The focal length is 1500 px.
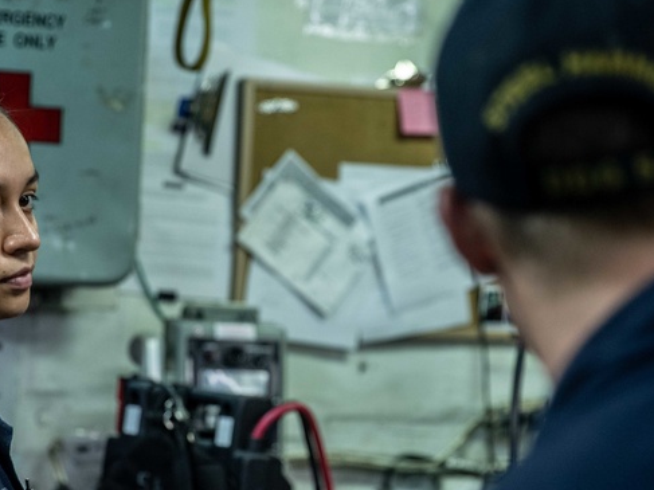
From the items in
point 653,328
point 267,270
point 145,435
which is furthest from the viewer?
point 267,270

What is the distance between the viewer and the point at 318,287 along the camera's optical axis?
378cm

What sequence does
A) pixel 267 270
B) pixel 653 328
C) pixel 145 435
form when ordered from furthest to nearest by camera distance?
1. pixel 267 270
2. pixel 145 435
3. pixel 653 328

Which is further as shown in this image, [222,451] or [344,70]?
[344,70]

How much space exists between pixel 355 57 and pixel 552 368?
3098mm

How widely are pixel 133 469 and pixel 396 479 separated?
1.08 m

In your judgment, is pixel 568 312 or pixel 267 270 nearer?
pixel 568 312

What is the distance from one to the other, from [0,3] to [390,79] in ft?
3.46

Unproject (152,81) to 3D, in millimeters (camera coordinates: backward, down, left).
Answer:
(-3665, -395, 422)

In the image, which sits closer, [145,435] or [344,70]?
[145,435]

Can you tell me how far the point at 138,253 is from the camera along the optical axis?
365 cm

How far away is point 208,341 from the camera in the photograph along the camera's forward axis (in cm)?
333

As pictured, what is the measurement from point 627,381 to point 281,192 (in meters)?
3.04

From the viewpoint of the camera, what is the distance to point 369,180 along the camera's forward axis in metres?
3.84

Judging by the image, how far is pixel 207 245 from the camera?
3.72 m

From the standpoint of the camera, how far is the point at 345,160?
381 cm

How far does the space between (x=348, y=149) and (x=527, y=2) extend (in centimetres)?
303

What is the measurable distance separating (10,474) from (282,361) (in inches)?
65.5

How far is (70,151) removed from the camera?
331cm

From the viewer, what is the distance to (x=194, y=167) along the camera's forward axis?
3697mm

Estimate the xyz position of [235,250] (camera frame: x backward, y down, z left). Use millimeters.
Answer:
(-3745, 14, 227)

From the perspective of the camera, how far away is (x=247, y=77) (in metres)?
3.73

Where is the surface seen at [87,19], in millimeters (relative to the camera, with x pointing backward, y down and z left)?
(-3314, -491, 520)
